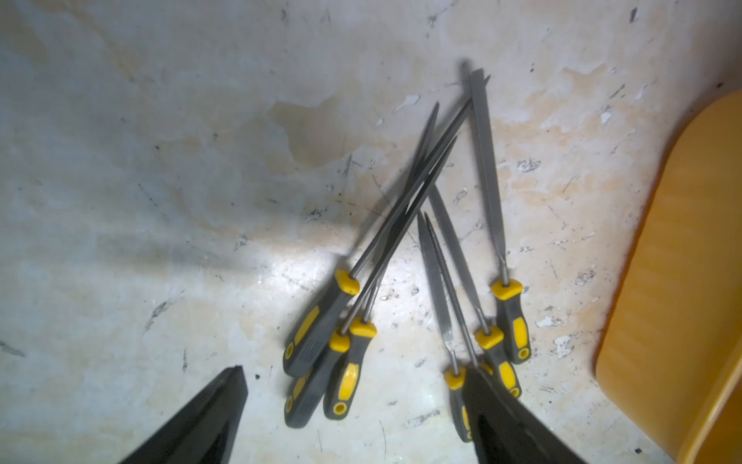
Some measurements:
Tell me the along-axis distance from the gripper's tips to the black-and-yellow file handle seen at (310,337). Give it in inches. About 1.4 inches.
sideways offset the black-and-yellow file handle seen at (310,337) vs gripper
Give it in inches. Left 1.0 inches.
